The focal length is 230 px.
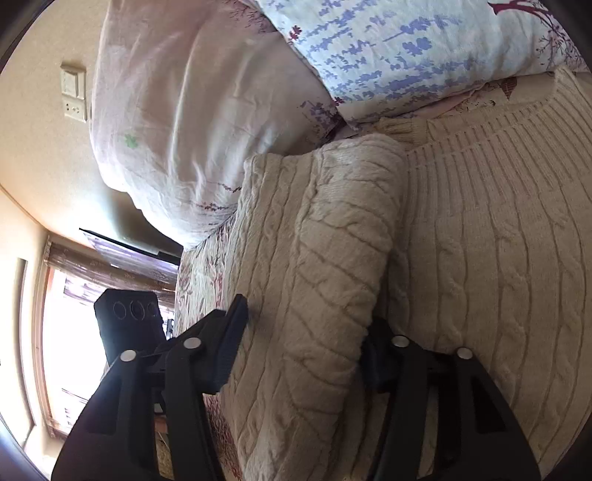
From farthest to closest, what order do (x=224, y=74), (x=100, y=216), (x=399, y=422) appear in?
(x=100, y=216)
(x=224, y=74)
(x=399, y=422)

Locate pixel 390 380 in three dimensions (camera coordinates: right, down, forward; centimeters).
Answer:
(3.3, 4.8, 6.3)

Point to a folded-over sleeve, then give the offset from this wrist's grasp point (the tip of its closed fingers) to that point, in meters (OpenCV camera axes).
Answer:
[315,241], offset (0.008, -0.036, -0.023)

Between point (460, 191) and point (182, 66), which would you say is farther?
point (182, 66)

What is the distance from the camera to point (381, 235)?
0.091m

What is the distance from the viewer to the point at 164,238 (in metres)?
0.926

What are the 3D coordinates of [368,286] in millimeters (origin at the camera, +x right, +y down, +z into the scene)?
(29, 19, 87)

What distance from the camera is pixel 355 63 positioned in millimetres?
111

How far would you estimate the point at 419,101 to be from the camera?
4.66 inches

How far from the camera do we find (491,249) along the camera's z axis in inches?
3.07

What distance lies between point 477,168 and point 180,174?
291mm

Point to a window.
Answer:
[59,333]

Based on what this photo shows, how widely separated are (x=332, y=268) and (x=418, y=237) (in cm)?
5.7

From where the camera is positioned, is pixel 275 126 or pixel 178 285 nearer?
pixel 275 126

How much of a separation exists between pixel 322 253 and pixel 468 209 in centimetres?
8.0

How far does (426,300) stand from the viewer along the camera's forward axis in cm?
9.9

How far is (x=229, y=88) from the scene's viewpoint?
0.560 feet

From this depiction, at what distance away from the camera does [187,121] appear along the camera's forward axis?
192mm

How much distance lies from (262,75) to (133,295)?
0.839ft
